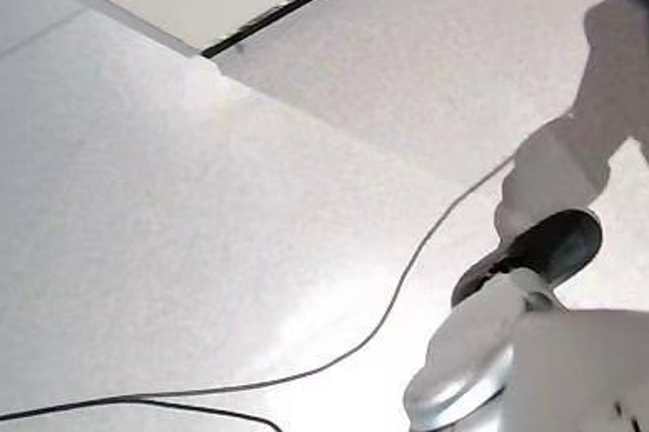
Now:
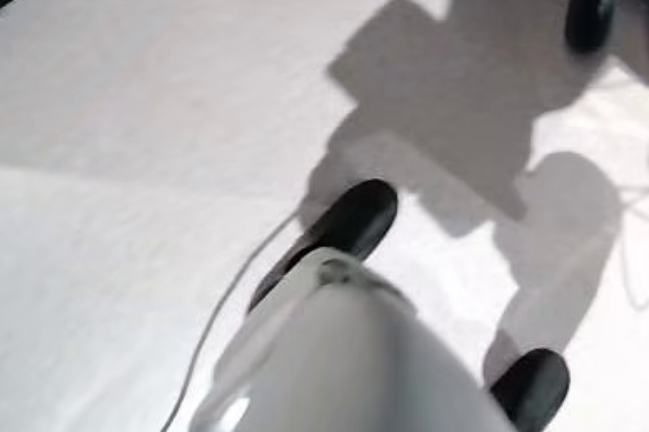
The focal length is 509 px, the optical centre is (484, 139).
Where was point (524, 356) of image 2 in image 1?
out of view
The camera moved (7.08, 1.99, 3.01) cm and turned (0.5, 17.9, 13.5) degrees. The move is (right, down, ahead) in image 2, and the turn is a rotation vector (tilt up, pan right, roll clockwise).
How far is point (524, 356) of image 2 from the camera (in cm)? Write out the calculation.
In image 1: out of view, so can't triangulate
Depth by eye ≈ 55.8 cm
